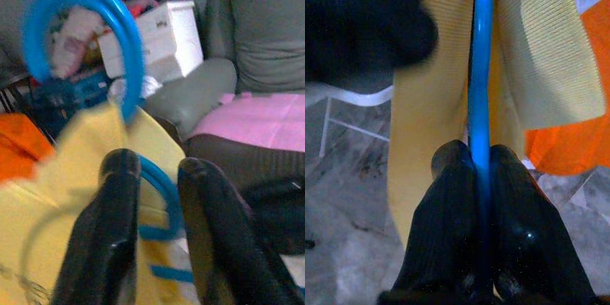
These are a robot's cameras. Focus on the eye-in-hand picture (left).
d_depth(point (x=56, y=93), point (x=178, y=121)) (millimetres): 176
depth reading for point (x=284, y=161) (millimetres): 722
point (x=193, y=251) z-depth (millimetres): 80
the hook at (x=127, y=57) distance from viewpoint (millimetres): 102
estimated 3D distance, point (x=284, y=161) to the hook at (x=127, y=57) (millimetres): 727
